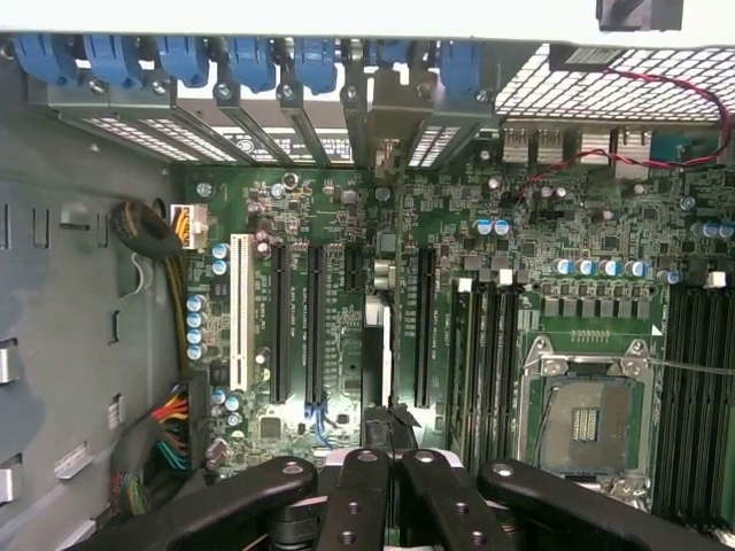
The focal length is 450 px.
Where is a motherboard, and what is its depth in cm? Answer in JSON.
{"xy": [524, 303], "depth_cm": 25.5}
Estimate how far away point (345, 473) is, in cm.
9.9
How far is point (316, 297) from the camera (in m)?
0.255
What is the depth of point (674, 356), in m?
0.254
